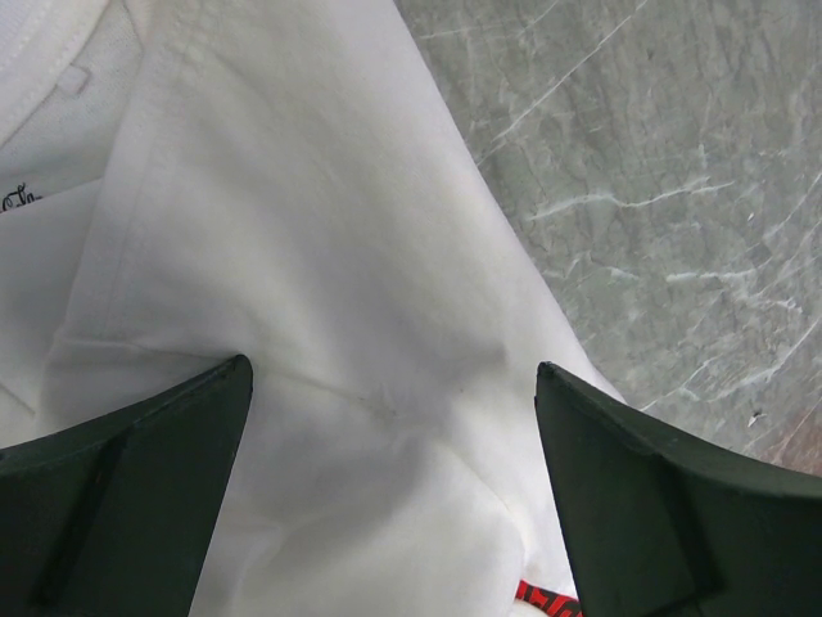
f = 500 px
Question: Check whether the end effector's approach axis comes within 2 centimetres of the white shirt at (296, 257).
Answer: no

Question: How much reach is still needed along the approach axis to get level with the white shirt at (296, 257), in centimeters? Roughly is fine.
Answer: 2

